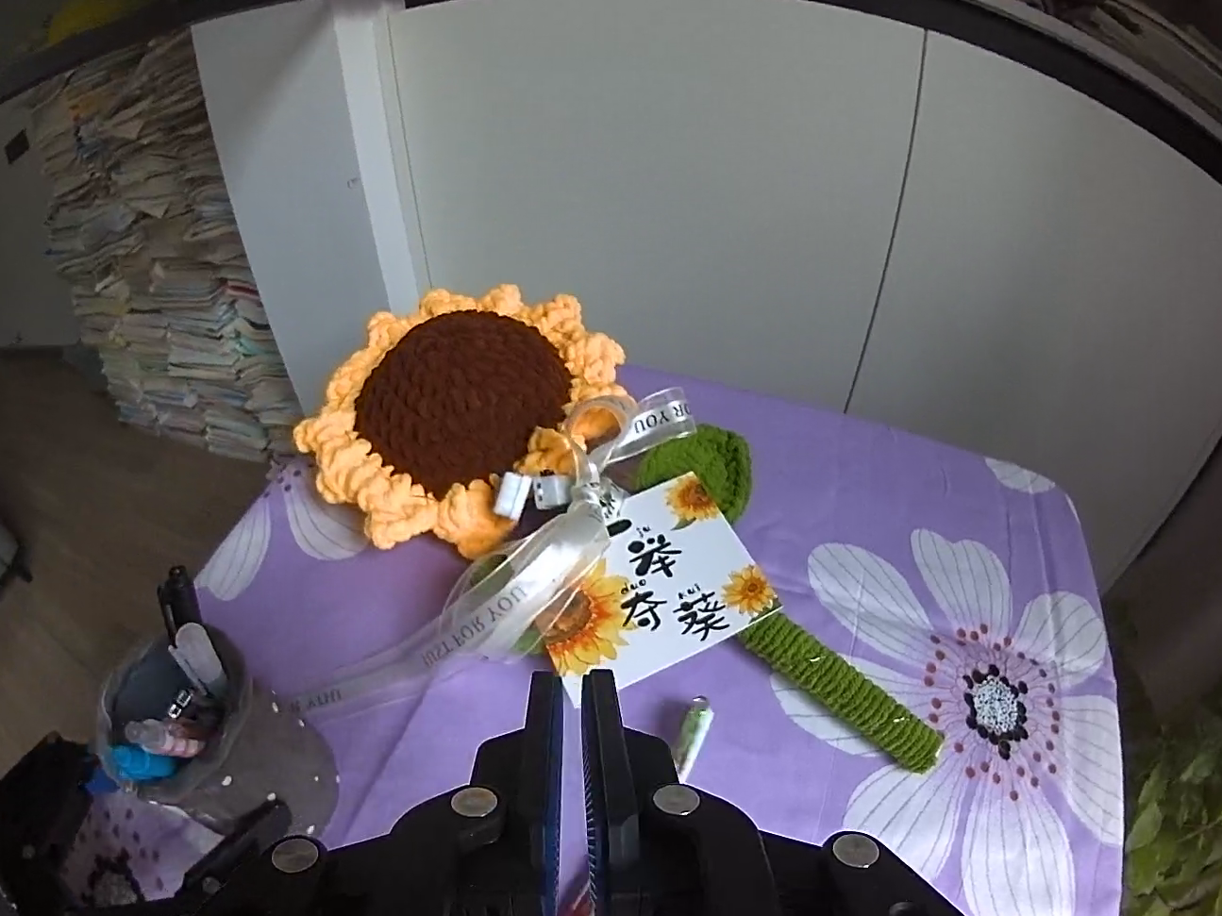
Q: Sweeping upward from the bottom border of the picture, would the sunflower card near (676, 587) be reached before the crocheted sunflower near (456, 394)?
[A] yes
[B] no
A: [A] yes
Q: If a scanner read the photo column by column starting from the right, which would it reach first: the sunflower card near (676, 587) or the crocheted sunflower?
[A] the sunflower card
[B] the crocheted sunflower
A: [A] the sunflower card
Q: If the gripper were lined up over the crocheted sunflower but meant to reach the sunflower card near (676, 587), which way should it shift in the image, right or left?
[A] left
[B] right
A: [B] right
